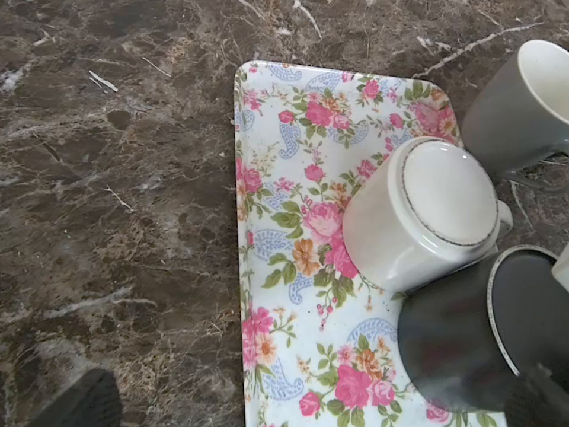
Suppose I mirror this picture across its vertical axis. Would the black mug at (443, 353) then appear on the right or left? Answer in JSON.
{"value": "left"}

Within the frame, could more equal-width items be lined up side by side to the left of the black mug at (443, 353) than to its right? Answer in JSON.
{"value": "yes"}

